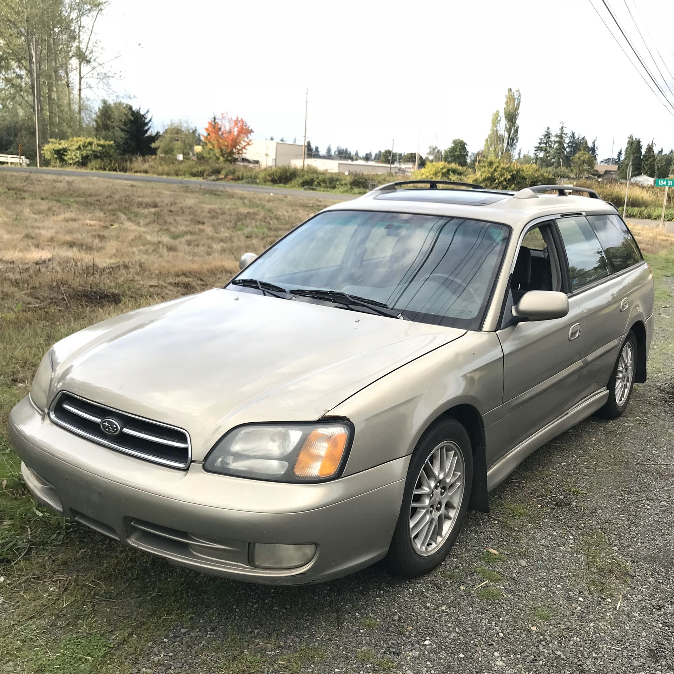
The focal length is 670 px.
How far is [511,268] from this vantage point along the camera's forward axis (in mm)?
3619

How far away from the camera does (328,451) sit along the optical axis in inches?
95.9

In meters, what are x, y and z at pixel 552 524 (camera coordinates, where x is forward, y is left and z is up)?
(3.61, -1.15, -1.00)

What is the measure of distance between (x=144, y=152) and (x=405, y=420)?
45.2 metres

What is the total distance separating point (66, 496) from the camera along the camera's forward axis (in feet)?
8.62

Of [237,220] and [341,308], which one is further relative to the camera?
[237,220]

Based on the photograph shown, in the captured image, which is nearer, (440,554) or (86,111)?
(440,554)

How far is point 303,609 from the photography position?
9.01 ft

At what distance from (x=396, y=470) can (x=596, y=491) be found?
6.45 ft

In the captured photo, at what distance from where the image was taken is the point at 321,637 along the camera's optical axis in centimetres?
257

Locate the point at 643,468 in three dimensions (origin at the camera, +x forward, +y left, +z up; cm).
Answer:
(439, -200, -86)

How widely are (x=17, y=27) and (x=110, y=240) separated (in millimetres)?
35740

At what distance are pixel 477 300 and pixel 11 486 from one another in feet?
8.51

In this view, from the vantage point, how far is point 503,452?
353 cm

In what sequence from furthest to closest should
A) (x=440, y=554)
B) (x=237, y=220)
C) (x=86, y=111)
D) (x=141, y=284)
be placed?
(x=86, y=111) → (x=237, y=220) → (x=141, y=284) → (x=440, y=554)

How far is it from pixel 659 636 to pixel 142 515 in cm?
208

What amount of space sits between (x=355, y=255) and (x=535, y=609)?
2.09 metres

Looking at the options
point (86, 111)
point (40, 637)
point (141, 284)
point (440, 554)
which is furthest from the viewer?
point (86, 111)

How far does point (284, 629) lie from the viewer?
2.61 meters

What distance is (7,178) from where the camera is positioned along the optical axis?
20.1 metres

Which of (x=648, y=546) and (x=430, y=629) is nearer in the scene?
(x=430, y=629)

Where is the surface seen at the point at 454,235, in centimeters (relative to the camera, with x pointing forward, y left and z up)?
(378, -66, 57)

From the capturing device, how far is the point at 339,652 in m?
2.50
